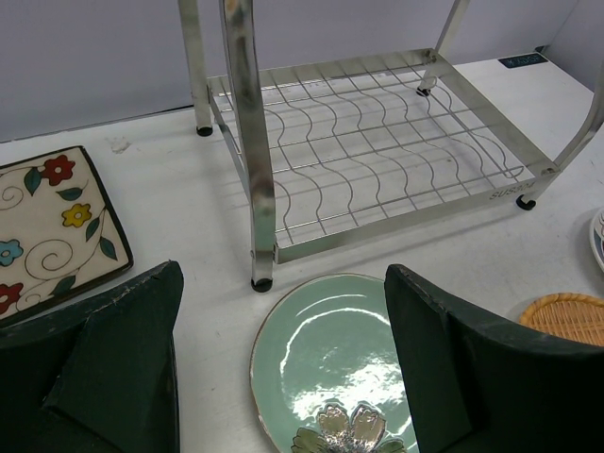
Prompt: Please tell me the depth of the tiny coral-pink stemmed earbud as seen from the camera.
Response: I can't tell, because I don't see any tiny coral-pink stemmed earbud.

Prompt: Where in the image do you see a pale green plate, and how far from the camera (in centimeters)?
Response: <326, 344>, 36.9 centimetres

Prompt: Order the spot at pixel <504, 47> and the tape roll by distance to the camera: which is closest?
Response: I don't see a tape roll.

